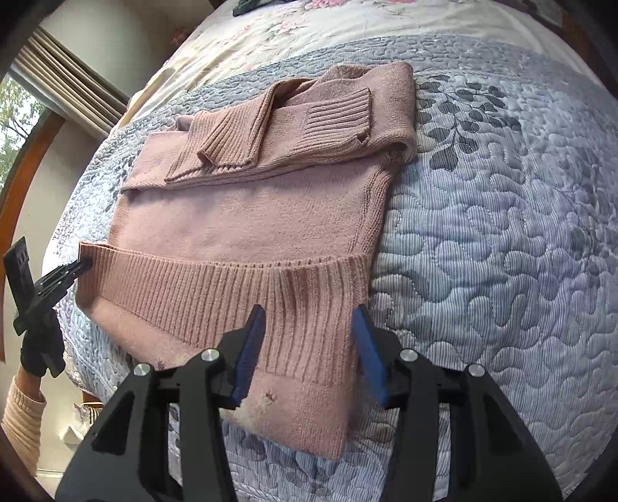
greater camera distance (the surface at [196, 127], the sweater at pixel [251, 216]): the surface at [196, 127]
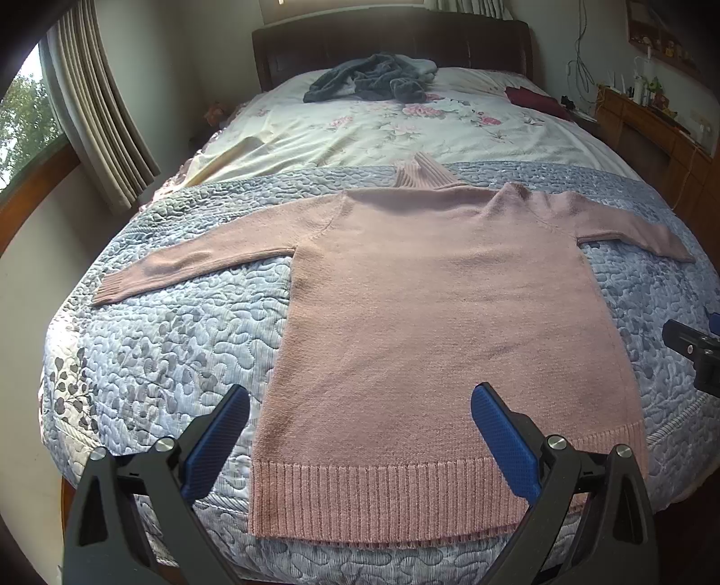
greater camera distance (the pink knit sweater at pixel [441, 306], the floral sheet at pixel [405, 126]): the floral sheet
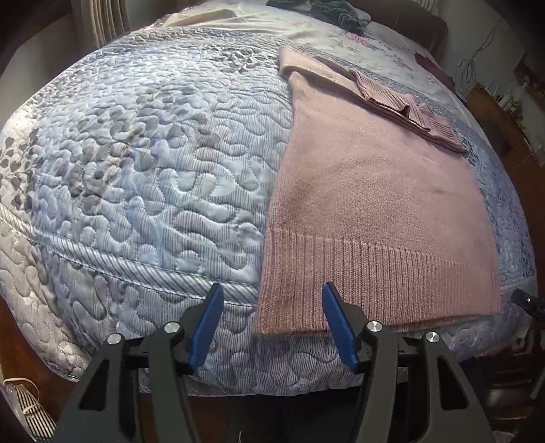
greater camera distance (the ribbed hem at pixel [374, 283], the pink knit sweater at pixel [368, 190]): the pink knit sweater
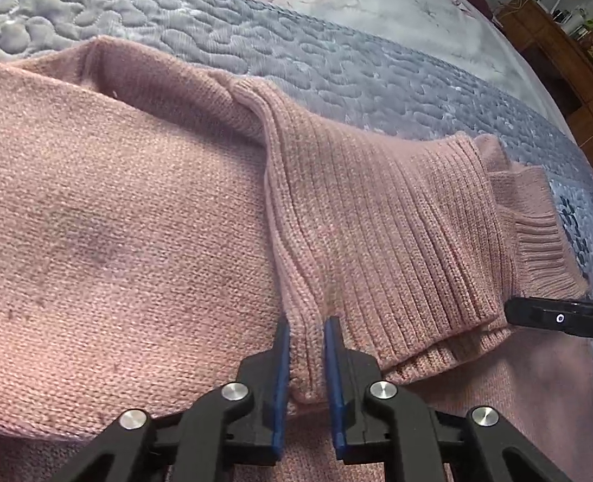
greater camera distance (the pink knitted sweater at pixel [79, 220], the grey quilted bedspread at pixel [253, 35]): the grey quilted bedspread
